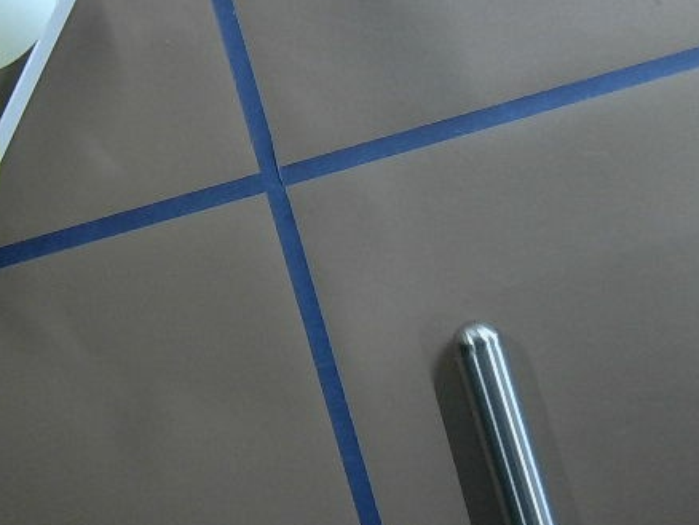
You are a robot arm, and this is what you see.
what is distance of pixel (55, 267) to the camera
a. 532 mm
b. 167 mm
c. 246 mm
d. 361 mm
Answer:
d. 361 mm
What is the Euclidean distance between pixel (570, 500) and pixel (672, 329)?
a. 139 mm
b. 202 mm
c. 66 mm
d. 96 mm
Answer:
d. 96 mm
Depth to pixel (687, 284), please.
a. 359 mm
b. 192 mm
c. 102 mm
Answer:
a. 359 mm
